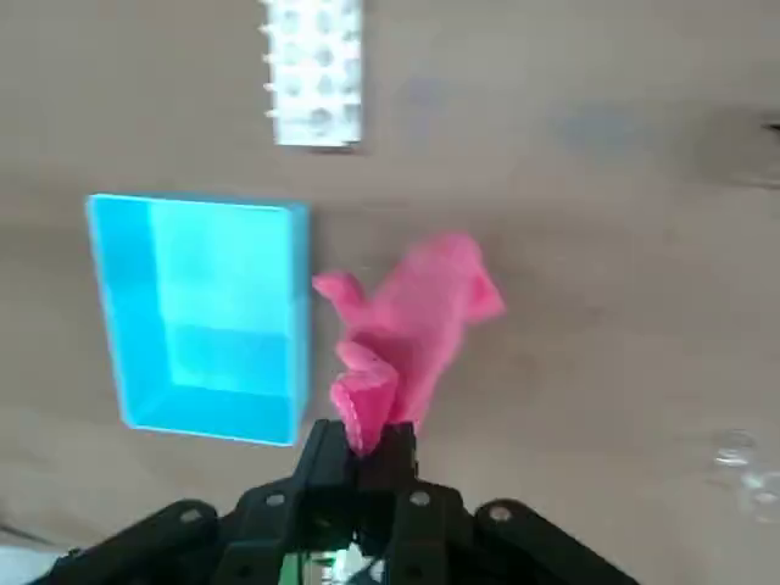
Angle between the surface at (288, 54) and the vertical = 89°
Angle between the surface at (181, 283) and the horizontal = 0°
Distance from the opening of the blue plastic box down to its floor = 10 cm
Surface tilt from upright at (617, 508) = 90°
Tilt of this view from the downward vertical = 21°
